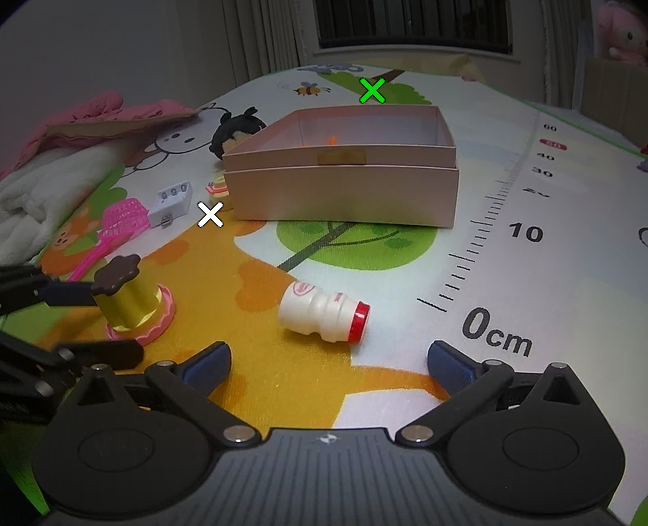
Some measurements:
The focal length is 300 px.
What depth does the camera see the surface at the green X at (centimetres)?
60.9
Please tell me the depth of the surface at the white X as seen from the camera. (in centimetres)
29.7
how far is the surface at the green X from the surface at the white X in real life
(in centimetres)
53.1
